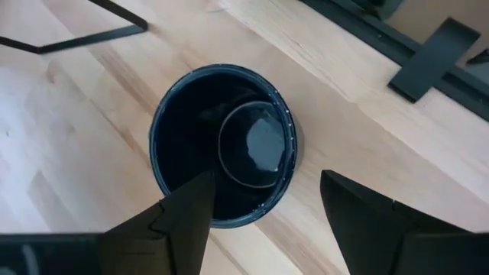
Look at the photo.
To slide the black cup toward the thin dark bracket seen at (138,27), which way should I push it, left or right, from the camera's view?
left
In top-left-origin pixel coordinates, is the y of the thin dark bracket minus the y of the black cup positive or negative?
negative
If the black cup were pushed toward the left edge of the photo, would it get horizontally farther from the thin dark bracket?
no
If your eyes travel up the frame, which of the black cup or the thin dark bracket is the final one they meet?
the thin dark bracket
